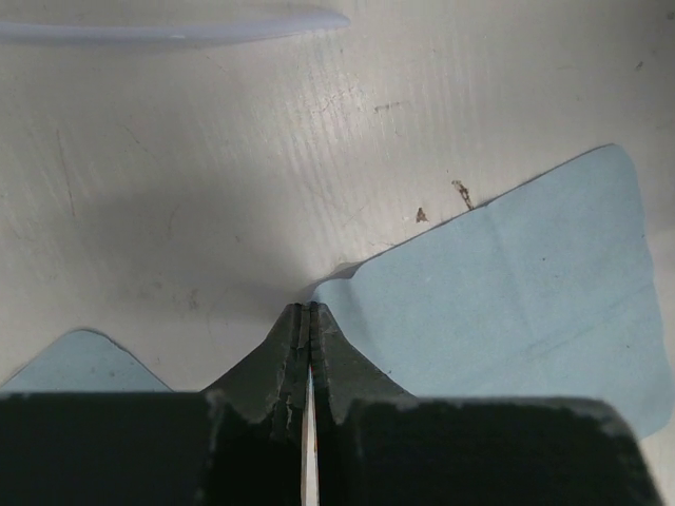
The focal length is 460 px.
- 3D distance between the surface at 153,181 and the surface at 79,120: 1.0 inches
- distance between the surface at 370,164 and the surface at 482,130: 1.5 inches
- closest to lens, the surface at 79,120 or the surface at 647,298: the surface at 79,120
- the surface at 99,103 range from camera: 4.8 inches
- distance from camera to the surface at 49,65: 4.6 inches
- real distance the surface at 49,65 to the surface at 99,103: 0.6 inches
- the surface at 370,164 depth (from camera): 5.6 inches
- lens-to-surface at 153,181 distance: 5.1 inches
